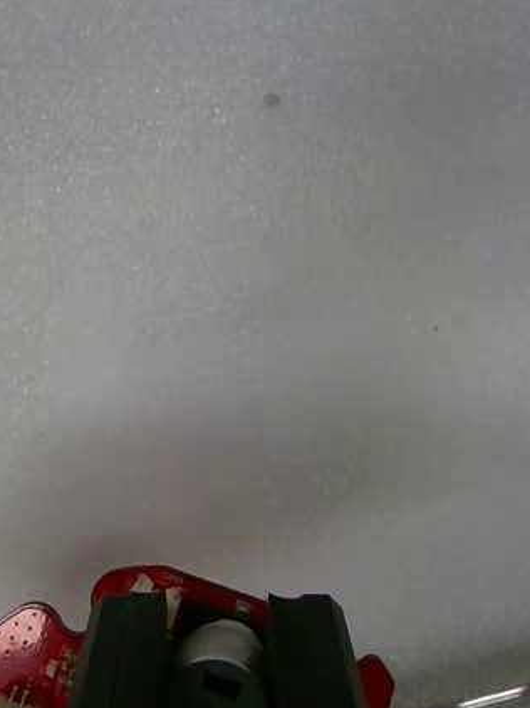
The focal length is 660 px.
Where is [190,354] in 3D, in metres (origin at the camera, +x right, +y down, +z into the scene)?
(-0.014, 0.000, 0.124)

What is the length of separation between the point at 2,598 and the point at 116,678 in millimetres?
63

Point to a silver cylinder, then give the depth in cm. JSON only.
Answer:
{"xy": [218, 697], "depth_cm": 9.6}

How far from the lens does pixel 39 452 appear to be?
4.96 inches

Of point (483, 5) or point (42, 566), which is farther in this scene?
point (42, 566)

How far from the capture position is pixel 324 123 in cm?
11.1

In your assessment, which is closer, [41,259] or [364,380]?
[41,259]

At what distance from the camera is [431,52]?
11.0 cm

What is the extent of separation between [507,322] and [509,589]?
7.0 centimetres

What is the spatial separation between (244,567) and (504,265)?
3.27 inches

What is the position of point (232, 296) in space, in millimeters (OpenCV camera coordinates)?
(-6, -11, 120)

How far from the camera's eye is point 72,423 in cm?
12.5

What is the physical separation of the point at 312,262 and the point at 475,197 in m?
0.03

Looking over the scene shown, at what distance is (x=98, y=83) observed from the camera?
10.1 centimetres

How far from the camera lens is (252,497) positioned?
0.14m

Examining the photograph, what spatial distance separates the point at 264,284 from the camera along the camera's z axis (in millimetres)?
121

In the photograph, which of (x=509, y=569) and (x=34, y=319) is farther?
(x=509, y=569)

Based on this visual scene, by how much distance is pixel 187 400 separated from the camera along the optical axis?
127 mm
